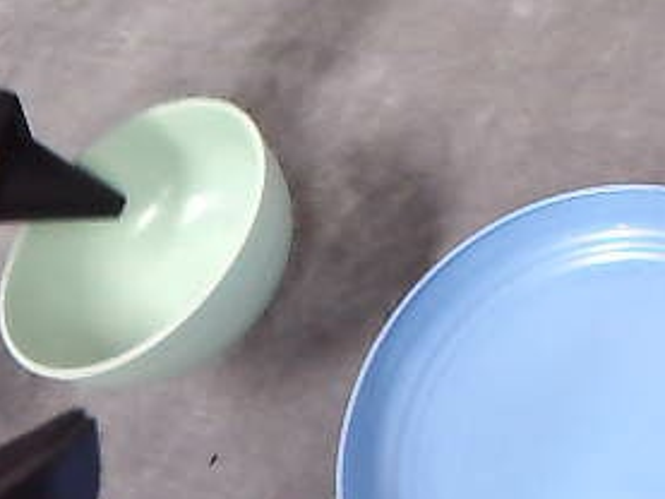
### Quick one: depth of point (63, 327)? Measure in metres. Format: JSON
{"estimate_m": 0.509}

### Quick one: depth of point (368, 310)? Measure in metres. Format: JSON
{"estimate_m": 0.502}

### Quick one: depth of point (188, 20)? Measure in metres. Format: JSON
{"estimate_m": 0.714}

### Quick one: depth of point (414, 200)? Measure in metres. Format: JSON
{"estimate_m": 0.524}

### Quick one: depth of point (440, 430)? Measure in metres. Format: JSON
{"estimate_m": 0.437}

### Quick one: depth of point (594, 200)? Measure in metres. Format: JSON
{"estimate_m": 0.436}

